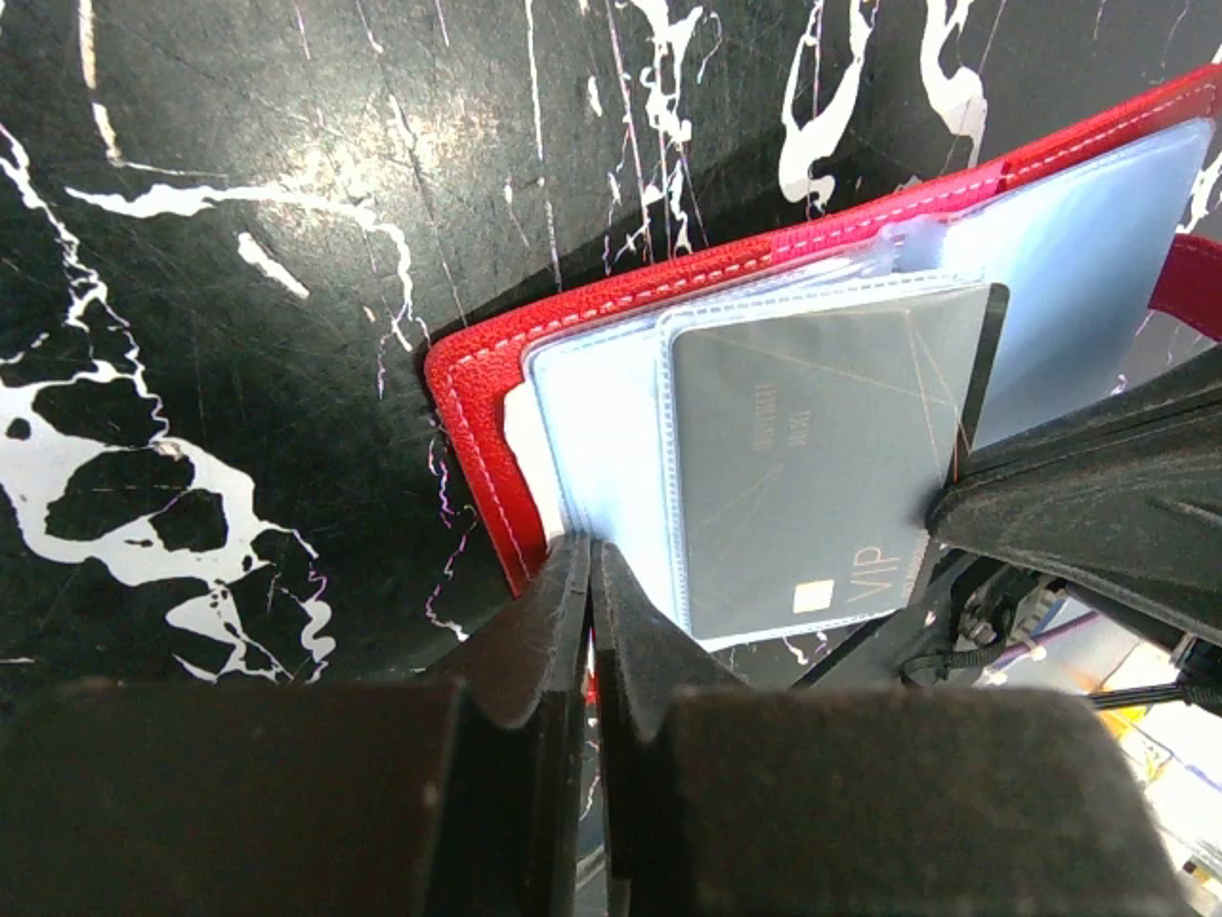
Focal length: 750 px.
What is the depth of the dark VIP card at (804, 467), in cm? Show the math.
Real span: about 5.4 cm
Edge pixels: (680, 483), (964, 447)
Apparent span = sqrt((964 - 680)^2 + (483 - 447)^2) = 286 px
Distance from the camera = focal length * real span / apparent span = 750 * 5.4 / 286 = 14.2 cm
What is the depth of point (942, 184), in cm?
12.2
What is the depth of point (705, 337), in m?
0.116
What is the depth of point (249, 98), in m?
0.084
